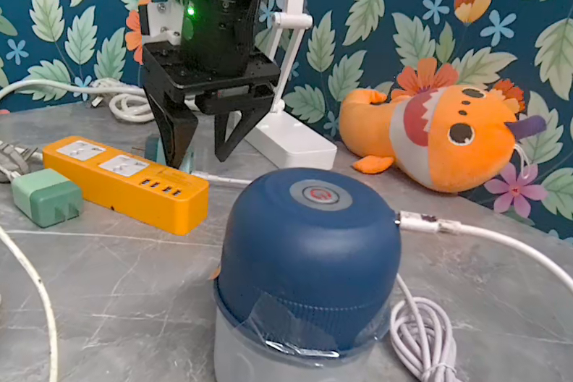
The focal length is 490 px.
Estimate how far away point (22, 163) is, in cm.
46.6
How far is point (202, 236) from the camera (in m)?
0.414
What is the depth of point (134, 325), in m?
0.316
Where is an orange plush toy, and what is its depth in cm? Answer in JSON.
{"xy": [447, 131], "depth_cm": 49.8}
